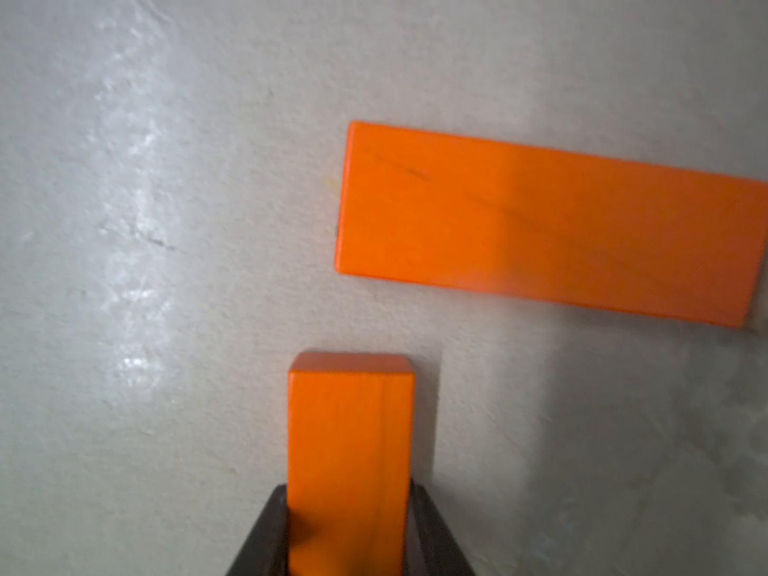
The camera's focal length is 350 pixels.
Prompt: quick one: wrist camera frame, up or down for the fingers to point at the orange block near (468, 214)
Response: Up

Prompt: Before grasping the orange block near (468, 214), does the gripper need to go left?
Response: No

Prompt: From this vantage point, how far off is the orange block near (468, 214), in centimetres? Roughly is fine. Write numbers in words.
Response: Eight centimetres

